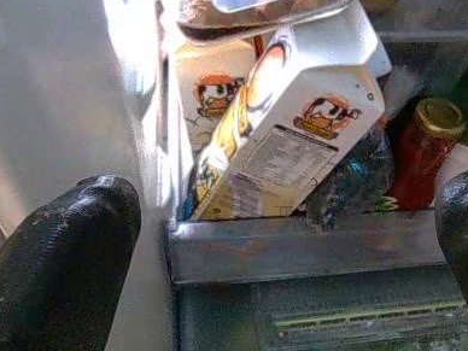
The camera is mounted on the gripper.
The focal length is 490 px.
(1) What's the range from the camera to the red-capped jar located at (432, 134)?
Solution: approximately 35.7 centimeters
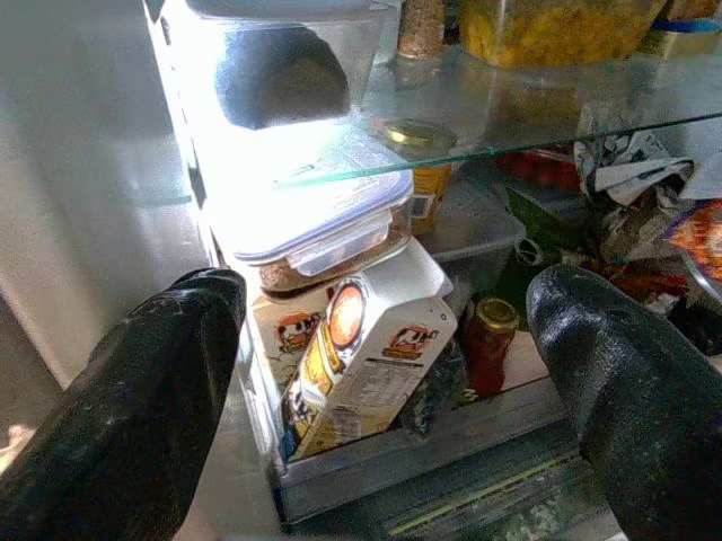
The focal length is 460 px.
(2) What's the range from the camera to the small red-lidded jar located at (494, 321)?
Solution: approximately 39.0 centimeters
